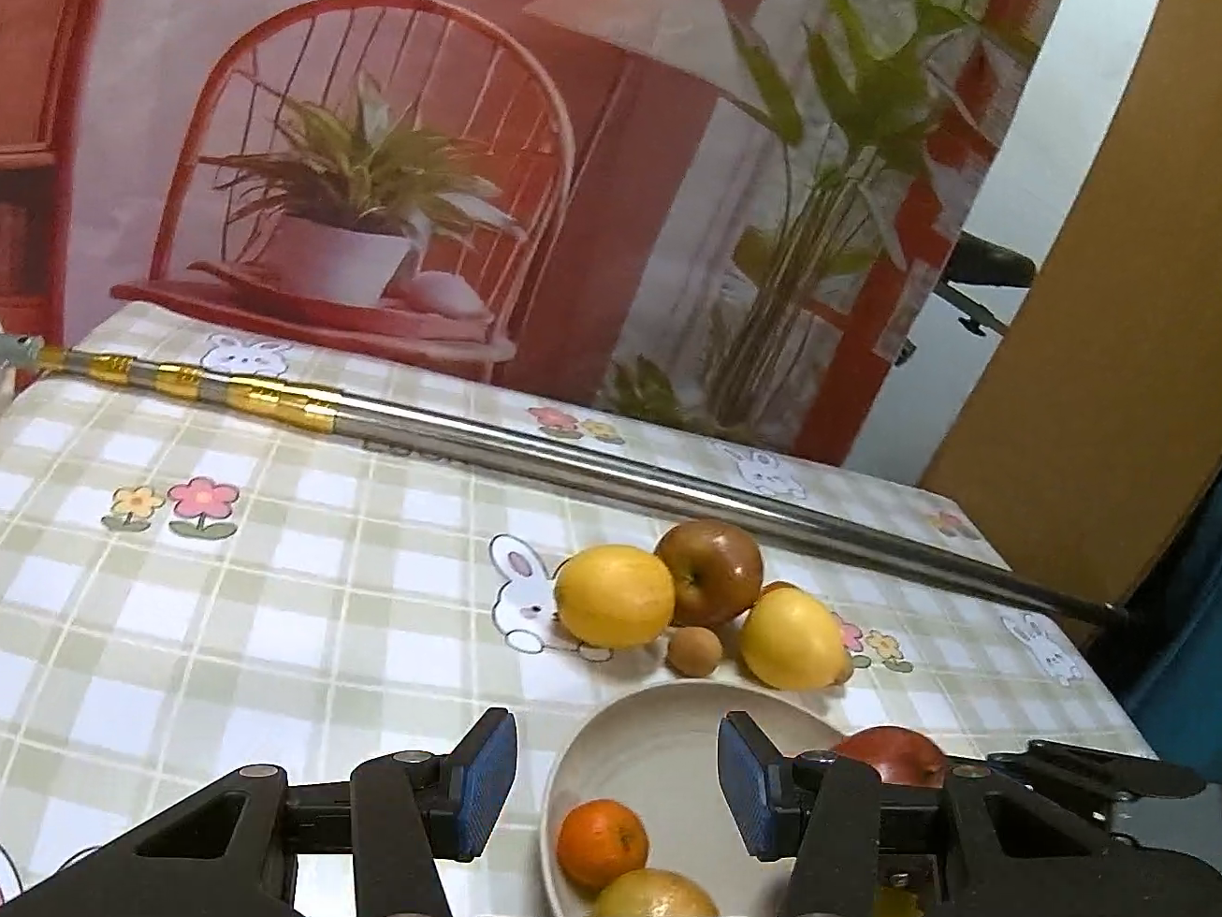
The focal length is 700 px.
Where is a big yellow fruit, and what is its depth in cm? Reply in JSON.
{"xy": [613, 592], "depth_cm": 34.2}
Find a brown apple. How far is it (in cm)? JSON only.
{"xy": [711, 559], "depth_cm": 38.2}
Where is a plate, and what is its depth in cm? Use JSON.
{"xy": [644, 753], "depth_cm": 31.1}
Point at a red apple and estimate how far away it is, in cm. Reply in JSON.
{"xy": [898, 753], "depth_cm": 23.0}
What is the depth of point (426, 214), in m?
0.639
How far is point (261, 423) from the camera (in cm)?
41.5
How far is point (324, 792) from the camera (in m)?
0.094
